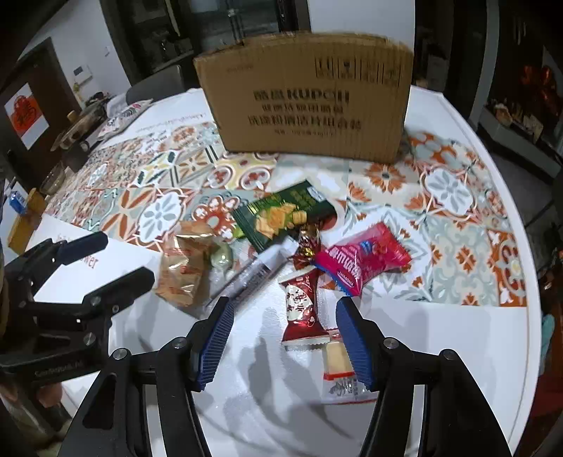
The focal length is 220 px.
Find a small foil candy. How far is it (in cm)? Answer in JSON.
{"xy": [309, 243], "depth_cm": 18.0}
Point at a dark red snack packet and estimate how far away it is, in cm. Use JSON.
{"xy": [370, 252], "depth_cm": 15.6}
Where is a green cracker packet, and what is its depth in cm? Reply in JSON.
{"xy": [264, 219], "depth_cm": 19.0}
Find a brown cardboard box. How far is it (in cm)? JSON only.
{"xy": [327, 94], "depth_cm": 18.1}
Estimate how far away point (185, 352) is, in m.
0.071
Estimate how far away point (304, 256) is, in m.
0.176
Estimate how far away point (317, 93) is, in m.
0.183
